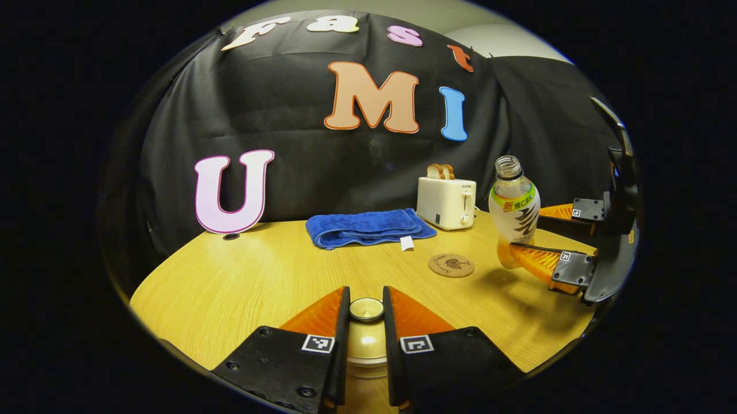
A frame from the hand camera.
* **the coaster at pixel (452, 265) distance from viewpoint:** 29 centimeters
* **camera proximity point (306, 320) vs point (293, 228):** Point (306, 320)
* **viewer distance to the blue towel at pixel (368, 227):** 45 centimeters
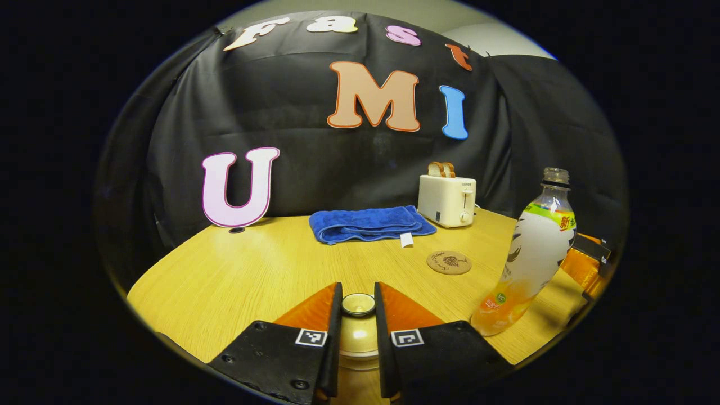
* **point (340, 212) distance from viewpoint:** 52 centimeters
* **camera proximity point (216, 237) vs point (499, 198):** Point (216, 237)
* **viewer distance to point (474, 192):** 45 centimeters
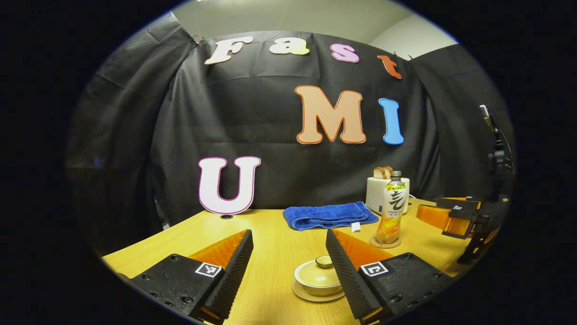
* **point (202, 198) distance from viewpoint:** 56 centimeters
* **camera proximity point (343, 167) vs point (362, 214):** Point (362, 214)
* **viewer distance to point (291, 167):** 65 centimeters
